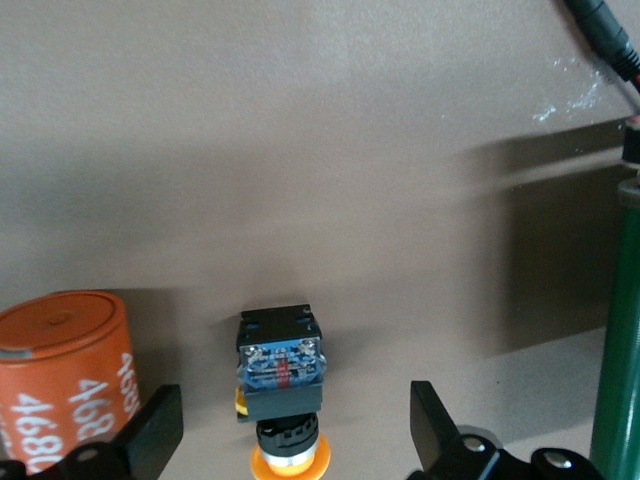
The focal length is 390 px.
How far is the yellow-capped button at column 282, row 384 from the end of the gripper fingers?
The distance separating the yellow-capped button at column 282, row 384 from the fingertips is 8 mm.
